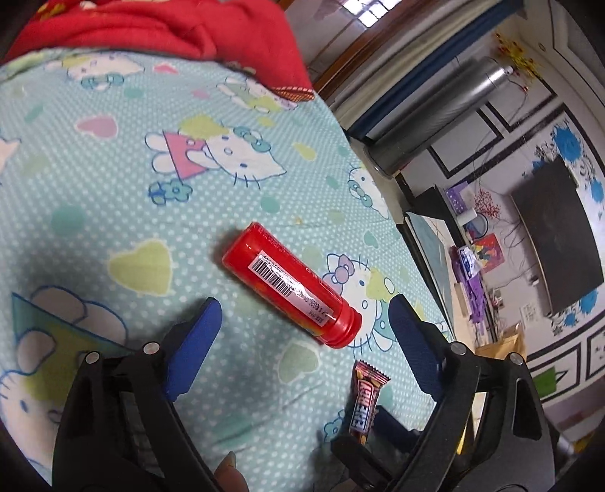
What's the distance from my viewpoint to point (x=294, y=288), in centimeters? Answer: 12.6
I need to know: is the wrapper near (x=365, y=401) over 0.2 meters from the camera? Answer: No
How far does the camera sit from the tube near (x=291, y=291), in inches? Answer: 4.9
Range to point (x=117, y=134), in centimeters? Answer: 11.5
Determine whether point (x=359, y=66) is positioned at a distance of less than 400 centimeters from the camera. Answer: Yes
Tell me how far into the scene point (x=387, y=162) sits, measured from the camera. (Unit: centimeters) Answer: 213.3
